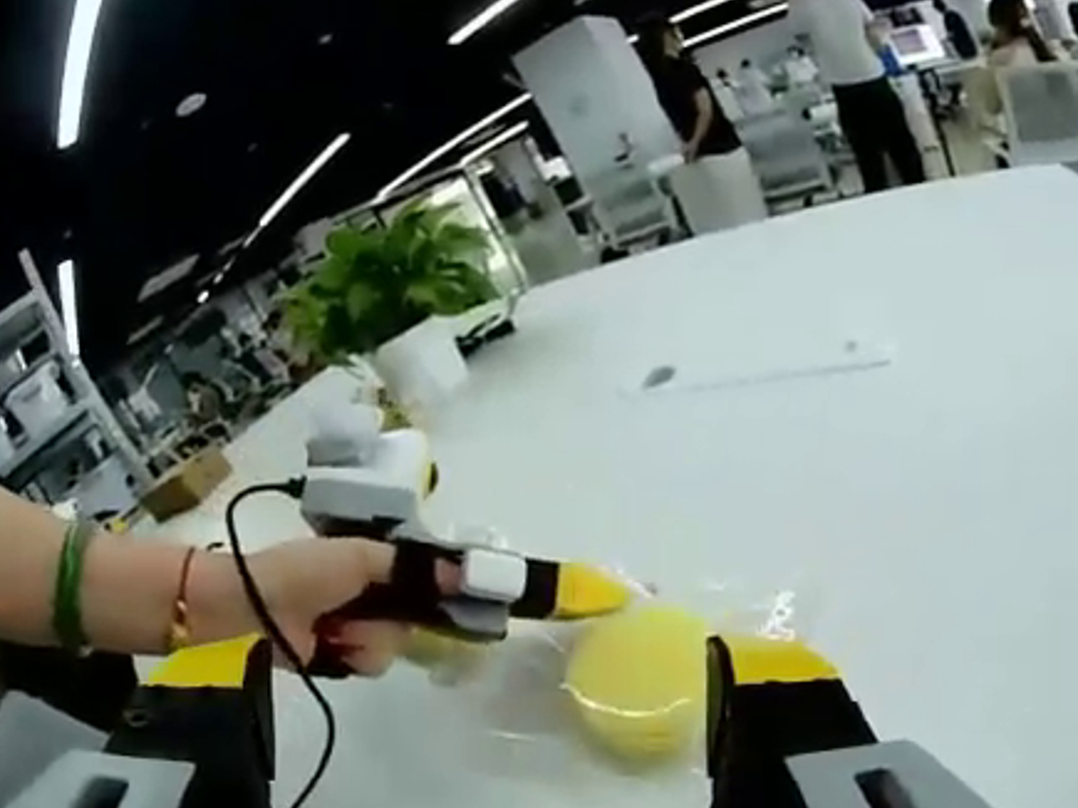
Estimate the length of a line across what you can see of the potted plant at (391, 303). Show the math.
Actual span ≈ 27.2 cm
Opposite edges: (366, 356), (438, 209)
Apparent span = √((438 - 366)² + (356 - 209)²) = 164 px
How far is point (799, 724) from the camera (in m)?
0.067
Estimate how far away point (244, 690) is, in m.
0.082
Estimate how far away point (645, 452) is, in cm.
43.8
